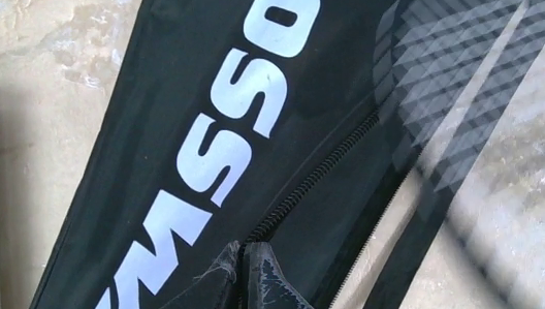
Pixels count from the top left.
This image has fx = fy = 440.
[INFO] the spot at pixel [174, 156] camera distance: 271mm
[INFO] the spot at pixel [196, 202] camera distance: 267mm
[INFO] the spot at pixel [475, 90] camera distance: 269mm
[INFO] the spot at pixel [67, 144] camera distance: 285mm
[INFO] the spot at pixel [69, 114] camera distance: 284mm
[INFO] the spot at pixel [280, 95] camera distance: 265mm
